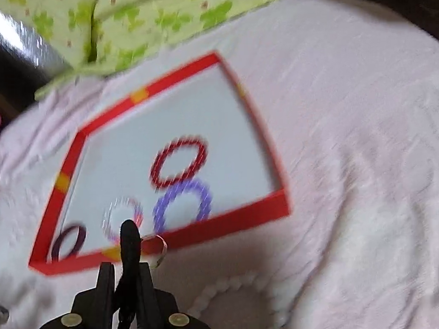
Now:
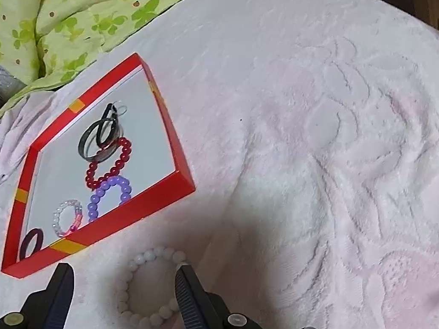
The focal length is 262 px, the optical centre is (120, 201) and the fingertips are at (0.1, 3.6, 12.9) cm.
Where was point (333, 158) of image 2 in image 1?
[428, 204]
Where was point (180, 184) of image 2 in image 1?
[280, 204]
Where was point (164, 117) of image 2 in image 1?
[257, 123]
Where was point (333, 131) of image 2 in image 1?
[426, 177]
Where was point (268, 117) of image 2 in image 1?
[364, 148]
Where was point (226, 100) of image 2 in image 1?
[320, 120]
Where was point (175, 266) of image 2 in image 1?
[268, 300]
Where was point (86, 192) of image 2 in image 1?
[149, 191]
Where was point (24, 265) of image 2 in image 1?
[57, 263]
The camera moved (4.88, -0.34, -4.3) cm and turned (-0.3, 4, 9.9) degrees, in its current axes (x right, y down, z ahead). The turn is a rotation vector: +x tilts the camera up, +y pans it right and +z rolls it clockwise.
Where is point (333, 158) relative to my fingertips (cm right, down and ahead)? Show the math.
Same point in image 1: (428, 204)
Lens distortion: too large to triangulate
Depth by eye ≈ 13.3 cm
Right of the camera ≈ 14.5 cm
Down from the camera ≈ -3.0 cm
From the fingertips = (right, down, depth) - fingertips = (14.5, -3.0, 13.3) - (0.1, 3.6, 12.9) = (14.4, -6.6, 0.4) cm
Between the fingers? no
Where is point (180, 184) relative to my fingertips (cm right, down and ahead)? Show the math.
Same point in image 1: (280, 204)
Lens distortion: too large to triangulate
Depth by eye ≈ 19.8 cm
Right of the camera = (x - centre x) * depth / focal length = (180 - 120) * 19.8 / 262 = 4.5 cm
Down from the camera = (y - centre y) * depth / focal length = (184 - 201) * 19.8 / 262 = -1.3 cm
From the fingertips = (right, down, depth) - fingertips = (4.5, -1.3, 19.8) - (0.1, 3.6, 12.9) = (4.4, -4.9, 6.9) cm
Between the fingers? no
